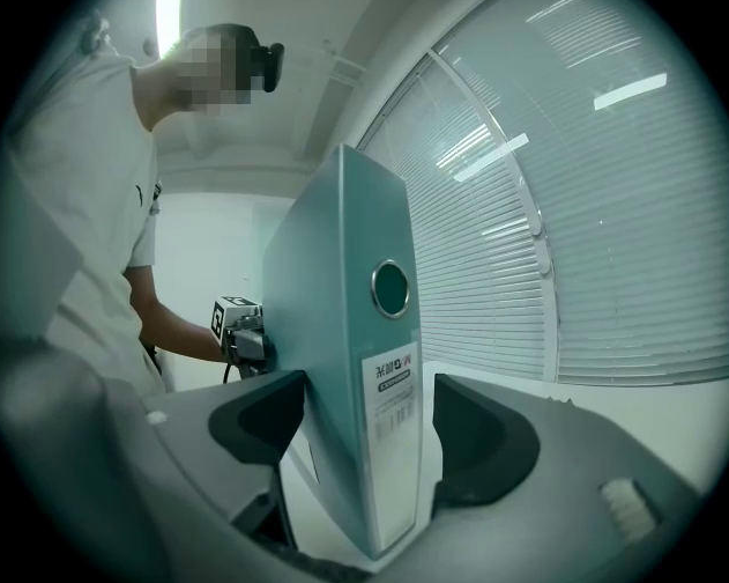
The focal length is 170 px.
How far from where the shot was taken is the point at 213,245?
1553 mm

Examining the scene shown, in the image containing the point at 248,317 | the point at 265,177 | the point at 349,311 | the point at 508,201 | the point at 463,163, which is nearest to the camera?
the point at 349,311

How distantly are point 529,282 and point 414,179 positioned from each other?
25.55 inches

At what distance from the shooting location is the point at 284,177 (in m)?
2.041

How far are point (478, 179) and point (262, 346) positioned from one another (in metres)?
0.691

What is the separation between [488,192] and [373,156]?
0.947 m

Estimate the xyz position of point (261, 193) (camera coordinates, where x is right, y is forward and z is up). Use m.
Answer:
(-1.318, 1.873, 1.241)

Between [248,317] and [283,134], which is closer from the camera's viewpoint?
[248,317]

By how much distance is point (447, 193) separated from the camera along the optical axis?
0.561 meters

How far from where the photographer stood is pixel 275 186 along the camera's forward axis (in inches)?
77.46

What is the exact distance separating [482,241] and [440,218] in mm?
200

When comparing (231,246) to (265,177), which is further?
(265,177)

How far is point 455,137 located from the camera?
1.579 ft

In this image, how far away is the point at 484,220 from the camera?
447 millimetres

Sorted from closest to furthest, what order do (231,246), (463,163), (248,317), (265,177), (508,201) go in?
(248,317) → (508,201) → (463,163) → (231,246) → (265,177)

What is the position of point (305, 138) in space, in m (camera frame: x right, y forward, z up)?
(-0.798, 1.819, 2.042)

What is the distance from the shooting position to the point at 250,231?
68.59 inches

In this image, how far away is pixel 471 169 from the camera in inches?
17.93

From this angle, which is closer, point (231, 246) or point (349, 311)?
point (349, 311)

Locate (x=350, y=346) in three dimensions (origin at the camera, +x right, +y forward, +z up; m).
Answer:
(-0.005, 0.061, -0.020)

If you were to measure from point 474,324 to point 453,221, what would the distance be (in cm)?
36.0

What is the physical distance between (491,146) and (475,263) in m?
0.389

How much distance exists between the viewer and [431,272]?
657 millimetres
